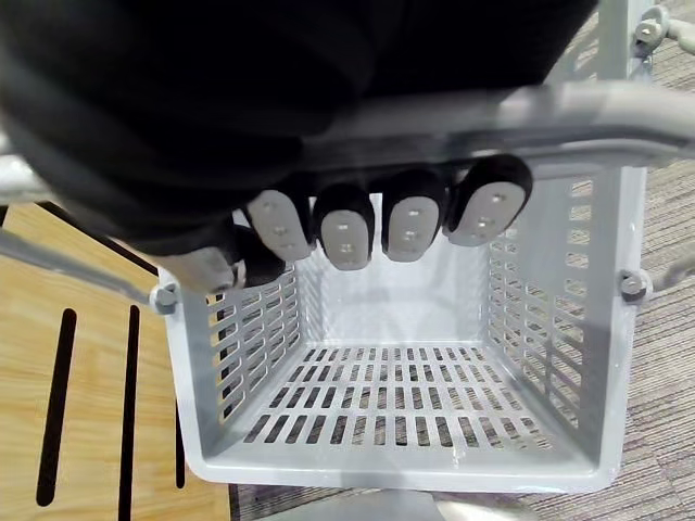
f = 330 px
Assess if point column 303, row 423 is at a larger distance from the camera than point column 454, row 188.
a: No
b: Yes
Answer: b: Yes
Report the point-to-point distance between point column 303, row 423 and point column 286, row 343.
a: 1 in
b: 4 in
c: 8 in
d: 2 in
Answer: b: 4 in
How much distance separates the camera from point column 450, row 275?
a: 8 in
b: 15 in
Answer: b: 15 in
